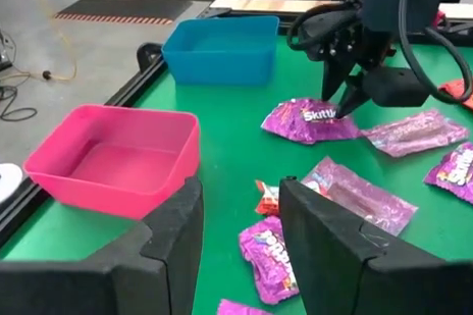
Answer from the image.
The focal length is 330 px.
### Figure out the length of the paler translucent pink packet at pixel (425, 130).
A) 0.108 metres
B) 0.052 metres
A) 0.108 metres

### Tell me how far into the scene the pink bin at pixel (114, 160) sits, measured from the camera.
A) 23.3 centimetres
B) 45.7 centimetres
B) 45.7 centimetres

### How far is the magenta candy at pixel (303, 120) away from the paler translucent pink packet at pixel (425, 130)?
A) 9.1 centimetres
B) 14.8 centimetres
B) 14.8 centimetres

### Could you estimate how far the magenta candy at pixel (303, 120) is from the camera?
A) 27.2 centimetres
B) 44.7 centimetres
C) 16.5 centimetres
B) 44.7 centimetres

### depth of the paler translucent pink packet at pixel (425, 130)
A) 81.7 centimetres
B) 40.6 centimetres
B) 40.6 centimetres

